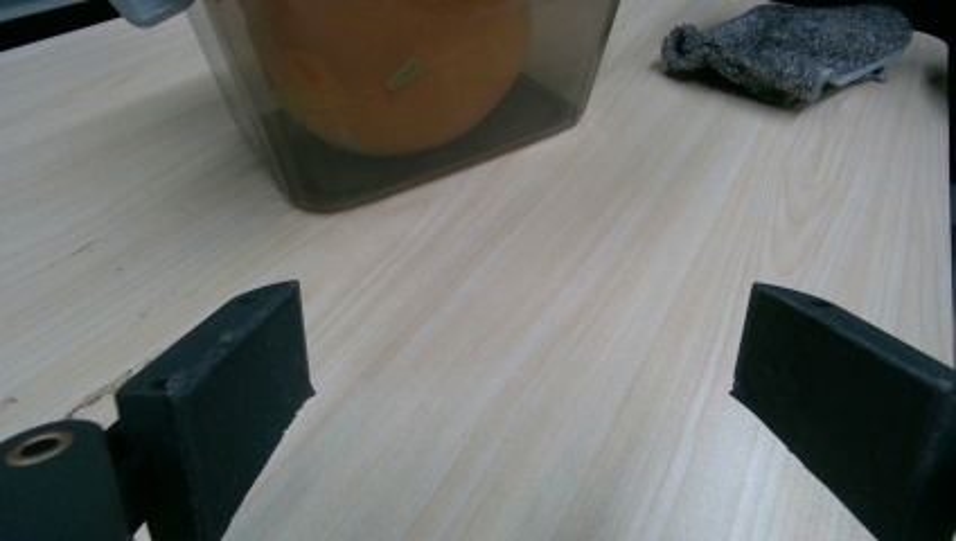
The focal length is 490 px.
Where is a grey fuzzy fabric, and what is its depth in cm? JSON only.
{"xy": [788, 50], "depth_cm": 33.1}
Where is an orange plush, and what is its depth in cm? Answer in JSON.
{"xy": [393, 71], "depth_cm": 21.1}
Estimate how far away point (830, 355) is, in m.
0.070
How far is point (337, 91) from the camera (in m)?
0.205
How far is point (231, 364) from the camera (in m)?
0.069
